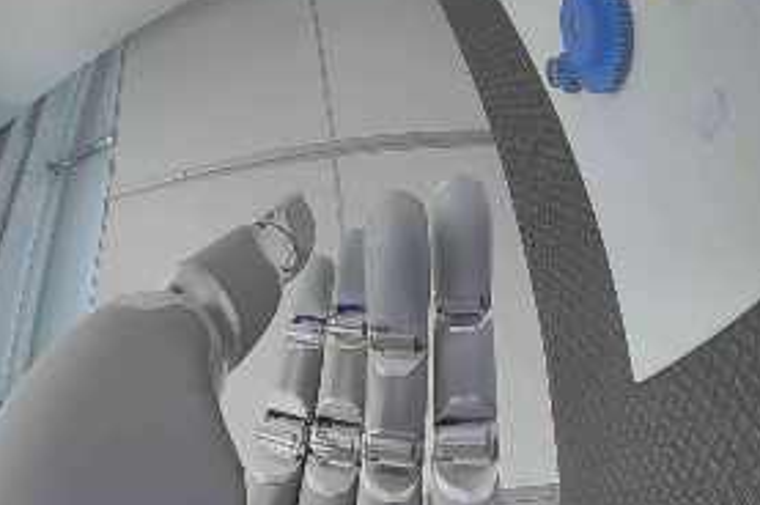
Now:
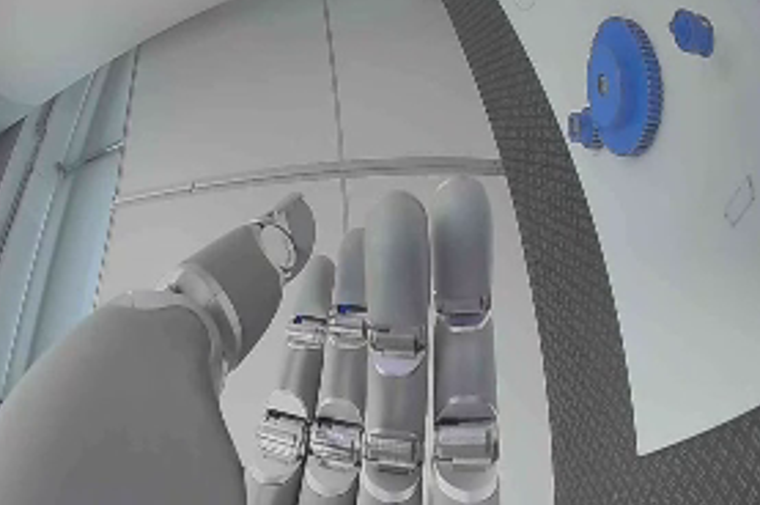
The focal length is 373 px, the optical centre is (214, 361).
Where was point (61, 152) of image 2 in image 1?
[52, 150]
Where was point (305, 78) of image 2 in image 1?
[293, 61]
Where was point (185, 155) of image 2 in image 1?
[176, 144]
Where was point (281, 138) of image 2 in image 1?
[271, 121]
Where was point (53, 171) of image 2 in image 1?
[45, 170]
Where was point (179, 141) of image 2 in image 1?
[170, 131]
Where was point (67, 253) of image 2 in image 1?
[62, 251]
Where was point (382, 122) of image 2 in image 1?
[371, 99]
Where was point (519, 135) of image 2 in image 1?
[504, 93]
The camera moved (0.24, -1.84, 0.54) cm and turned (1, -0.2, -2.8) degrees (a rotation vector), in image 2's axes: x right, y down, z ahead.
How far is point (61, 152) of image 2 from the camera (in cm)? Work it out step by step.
Match in image 1: (52, 150)
Lens distortion: too large to triangulate
Estimated depth ≈ 214.2 cm
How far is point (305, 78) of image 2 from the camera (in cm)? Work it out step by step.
Match in image 1: (293, 61)
Lens distortion: too large to triangulate
Estimated depth ≈ 122.8 cm
